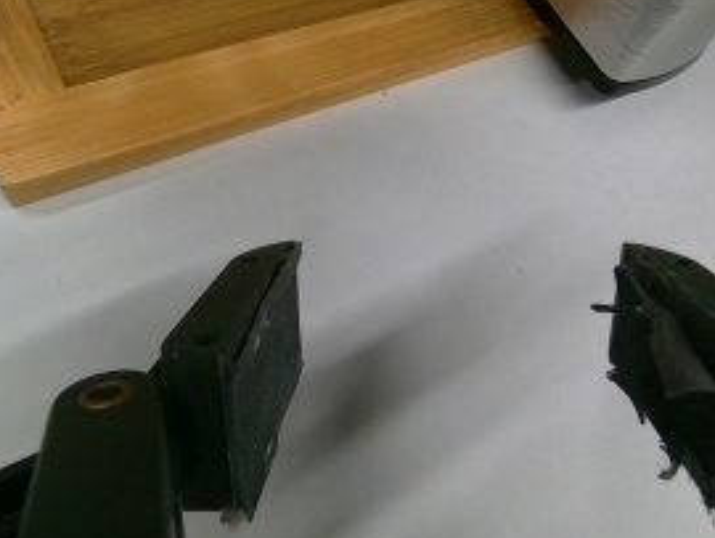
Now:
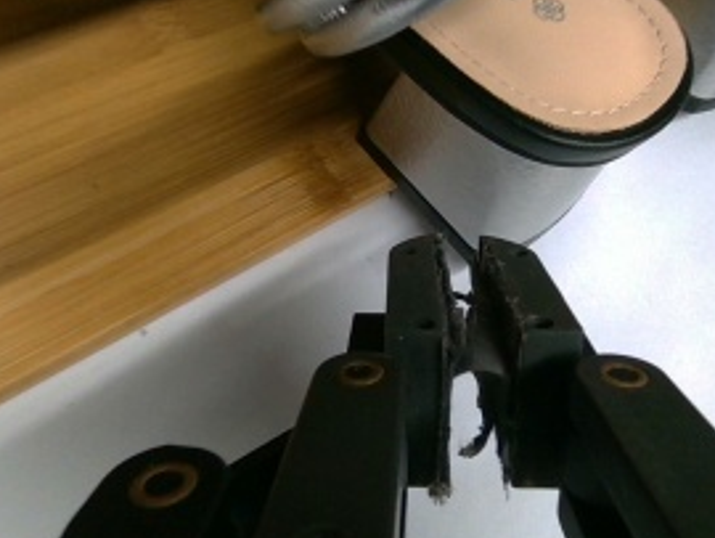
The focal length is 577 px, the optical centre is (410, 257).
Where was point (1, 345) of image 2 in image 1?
[298, 67]
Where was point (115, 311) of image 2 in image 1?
[378, 61]
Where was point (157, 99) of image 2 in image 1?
out of view
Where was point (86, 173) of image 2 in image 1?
out of view
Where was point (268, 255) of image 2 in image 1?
[480, 54]
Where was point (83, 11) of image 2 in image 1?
out of view
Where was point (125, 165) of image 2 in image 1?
out of view
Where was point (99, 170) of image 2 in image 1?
out of view
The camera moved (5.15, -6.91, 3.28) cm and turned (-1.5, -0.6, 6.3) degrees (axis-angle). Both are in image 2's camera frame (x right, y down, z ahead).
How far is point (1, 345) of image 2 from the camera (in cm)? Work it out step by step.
In image 1: (298, 67)
Lens distortion: small
Corrected for the turn = (298, 67) rotated by (1.5, 0.6, -6.3) degrees = (282, 64)
Disparity in x = 282 − 1 = 281 px
Pixels from centre = 282 − 410 = -128 px
Depth = (focal length × move right − pixels from centre × move ahead) ÷ disparity = (577 × 5.15 − (-128) × 3.28) ÷ 281 = (2971.55 − (-419.84)) ÷ 281 = 3391.39 ÷ 281 = 12.1 cm
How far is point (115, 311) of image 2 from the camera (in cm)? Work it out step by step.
In image 1: (378, 61)
Lens distortion: small
Corrected for the turn = (378, 61) rotated by (1.5, 0.6, -6.3) degrees = (361, 49)
Disparity in y = 49 − 311 = -262 px
Pixels from centre = 49 − 257 = -208 px
Depth = (focal length × move down − pixels from centre × move ahead) ÷ disparity = (577 × (-6.91) − (-208) × 3.28) ÷ (-262) = (-3987.07 − (-682.24)) ÷ (-262) = -3304.83 ÷ (-262) = 12.6 cm
